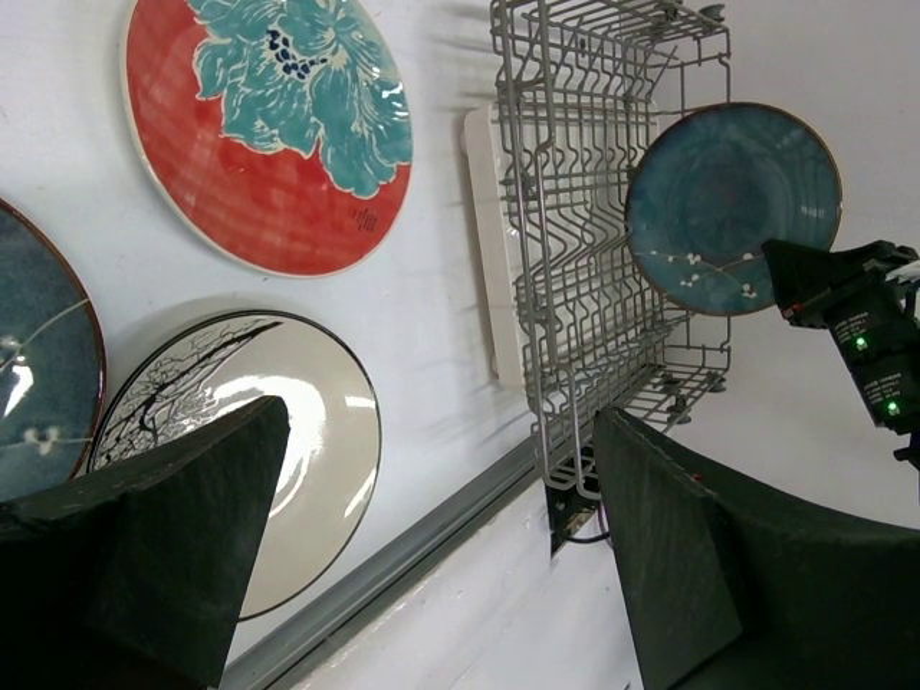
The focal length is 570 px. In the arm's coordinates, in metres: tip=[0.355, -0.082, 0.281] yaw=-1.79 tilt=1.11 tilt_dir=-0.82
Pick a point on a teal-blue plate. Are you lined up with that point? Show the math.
Teal-blue plate: pixel (52, 355)
Where the gripper would land, going straight down: (105, 359)
Offset right in the image ≈ -0.030 m
Offset up in the image ≈ 0.004 m
Image right, in the arm's axes = (cos(yaw), sin(yaw)) = (cos(-1.79), sin(-1.79)) = (-0.217, -0.976)
Image up, in the arm's axes = (-sin(yaw), cos(yaw)) = (0.976, -0.217)
Move = offset right × image right + offset up × image up = -0.030 × (-0.217, -0.976) + 0.004 × (0.976, -0.217) = (0.010, 0.028) m
Goal = tip + move = (0.355, -0.082) + (0.010, 0.028) = (0.365, -0.054) m
Length of the move = √(0.010² + 0.028²) = 0.030 m
Lined up (within 0.02 m)? 0.030 ≥ 0.02, so no
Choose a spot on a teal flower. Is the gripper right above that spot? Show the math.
Teal flower: pixel (302, 71)
Where the gripper would land, going straight down: (105, 359)
Offset right in the image ≈ 0.123 m
Offset up in the image ≈ 0.201 m
Image right, in the arm's axes = (cos(yaw), sin(yaw)) = (cos(-1.79), sin(-1.79)) = (-0.217, -0.976)
Image up, in the arm's axes = (-sin(yaw), cos(yaw)) = (0.976, -0.217)
Move = offset right × image right + offset up × image up = 0.123 × (-0.217, -0.976) + 0.201 × (0.976, -0.217) = (0.169, -0.164) m
Goal = tip + move = (0.355, -0.082) + (0.169, -0.164) = (0.524, -0.246) m
Length of the move = √(0.169² + (-0.164)²) = 0.235 m
Lined up (within 0.02 m)? 0.235 ≥ 0.02, so no
